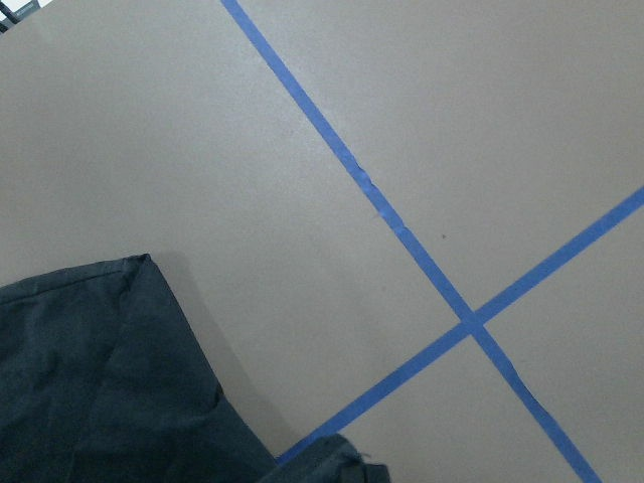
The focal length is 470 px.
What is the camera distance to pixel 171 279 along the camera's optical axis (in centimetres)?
33.5

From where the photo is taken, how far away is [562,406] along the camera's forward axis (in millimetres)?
297

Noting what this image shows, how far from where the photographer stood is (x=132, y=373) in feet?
1.020

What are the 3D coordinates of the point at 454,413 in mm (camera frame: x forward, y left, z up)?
(302, -85, -113)

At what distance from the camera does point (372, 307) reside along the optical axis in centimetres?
31.9

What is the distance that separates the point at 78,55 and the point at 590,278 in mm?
418

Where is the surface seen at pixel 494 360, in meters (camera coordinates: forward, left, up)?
(0.306, -0.113, -0.079)

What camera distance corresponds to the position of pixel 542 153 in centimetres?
32.7

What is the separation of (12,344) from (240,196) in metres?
0.195

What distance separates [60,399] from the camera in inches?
12.57

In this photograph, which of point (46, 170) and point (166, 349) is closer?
point (166, 349)

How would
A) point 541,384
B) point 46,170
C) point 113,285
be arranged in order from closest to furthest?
1. point 541,384
2. point 113,285
3. point 46,170

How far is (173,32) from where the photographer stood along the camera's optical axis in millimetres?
370

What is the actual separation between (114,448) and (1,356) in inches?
4.30

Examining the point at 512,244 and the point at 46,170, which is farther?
the point at 46,170

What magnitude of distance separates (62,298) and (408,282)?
0.802 feet

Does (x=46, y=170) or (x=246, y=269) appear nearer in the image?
(x=246, y=269)

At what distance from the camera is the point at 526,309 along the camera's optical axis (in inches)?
12.19

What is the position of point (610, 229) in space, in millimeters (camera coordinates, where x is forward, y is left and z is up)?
(313, -194, 7)

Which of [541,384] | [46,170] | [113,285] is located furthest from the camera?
[46,170]

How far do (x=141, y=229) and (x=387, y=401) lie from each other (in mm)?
213

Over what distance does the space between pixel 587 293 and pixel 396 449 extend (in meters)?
0.162

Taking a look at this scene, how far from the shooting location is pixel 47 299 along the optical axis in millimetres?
334
